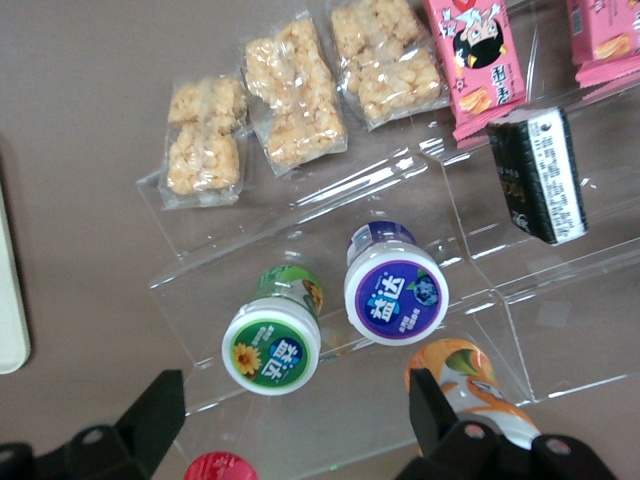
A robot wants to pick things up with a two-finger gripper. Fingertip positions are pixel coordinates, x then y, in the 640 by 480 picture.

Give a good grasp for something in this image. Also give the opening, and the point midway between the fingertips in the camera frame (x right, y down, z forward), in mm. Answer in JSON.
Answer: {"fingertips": [[205, 237], [221, 265]], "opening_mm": 32, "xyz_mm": [-108, 10, 375]}

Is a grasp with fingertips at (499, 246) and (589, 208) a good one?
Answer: Yes

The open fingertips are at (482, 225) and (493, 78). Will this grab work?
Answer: No

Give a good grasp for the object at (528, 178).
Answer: [[525, 243], [544, 98]]

